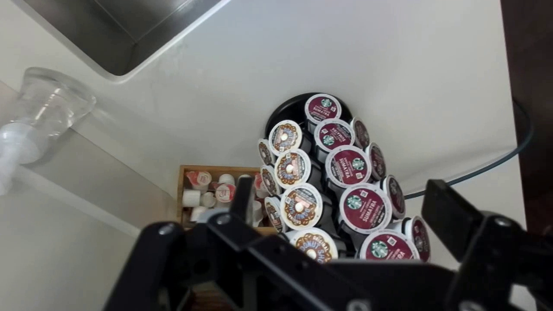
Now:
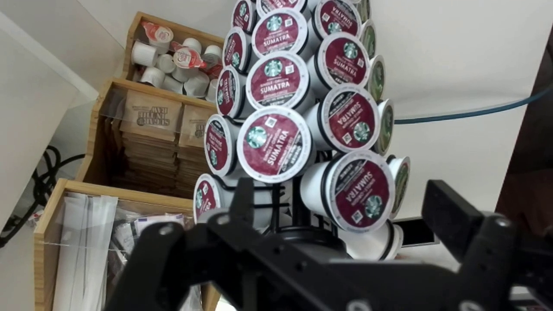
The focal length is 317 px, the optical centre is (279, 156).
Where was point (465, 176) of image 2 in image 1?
hidden
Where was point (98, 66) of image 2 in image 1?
[154, 217]
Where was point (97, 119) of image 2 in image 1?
hidden
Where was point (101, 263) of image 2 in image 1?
out of view
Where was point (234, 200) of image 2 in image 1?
on the gripper
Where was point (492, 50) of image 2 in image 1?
[470, 122]
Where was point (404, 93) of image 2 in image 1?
[410, 170]
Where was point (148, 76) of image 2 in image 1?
[196, 214]
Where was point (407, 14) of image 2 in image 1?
[393, 115]
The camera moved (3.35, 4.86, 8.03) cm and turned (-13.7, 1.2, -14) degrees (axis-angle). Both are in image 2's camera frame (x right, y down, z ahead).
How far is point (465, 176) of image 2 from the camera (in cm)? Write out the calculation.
Same point in image 1: hidden, so can't triangulate
Depth by eye ≈ 76.1 cm
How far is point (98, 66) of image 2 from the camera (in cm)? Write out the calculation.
Same point in image 1: (154, 217)
Lens distortion: small
Corrected for the turn = (154, 217) rotated by (13.7, -1.2, 14) degrees = (145, 109)
Shift in x = 145 − 98 = 47 px
Pixels from centre = 145 − 279 = -134 px
Depth = (focal length × move right − pixels from centre × move ahead) / shift = (317 × 3.35 − (-134) × 8.03) / 47 = (1061.95 − (-1076.02)) / 47 = 2137.97 / 47 = 45.5 cm
